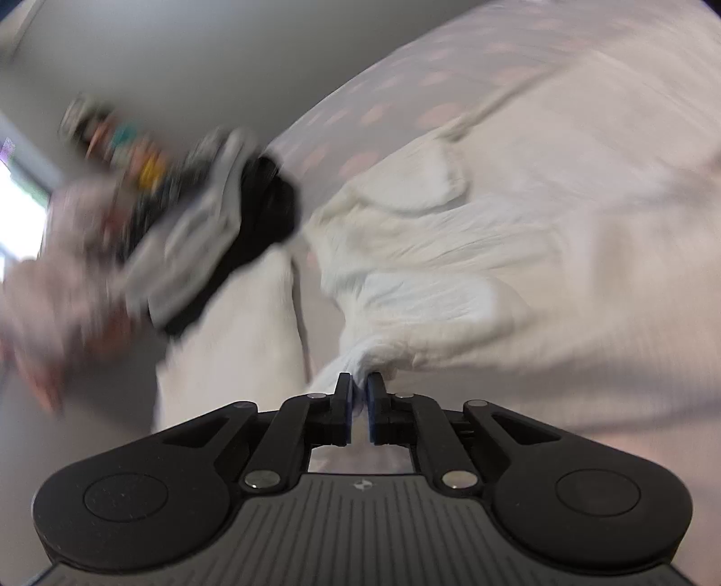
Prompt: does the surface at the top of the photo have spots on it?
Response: yes, it has pale pinkish spots.

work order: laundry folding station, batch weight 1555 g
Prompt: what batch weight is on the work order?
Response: 1555 g

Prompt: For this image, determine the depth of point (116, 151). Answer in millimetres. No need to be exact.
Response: 1388 mm

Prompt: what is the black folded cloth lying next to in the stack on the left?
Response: a grey folded cloth

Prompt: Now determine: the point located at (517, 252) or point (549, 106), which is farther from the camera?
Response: Point (549, 106)

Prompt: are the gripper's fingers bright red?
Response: no, they're black

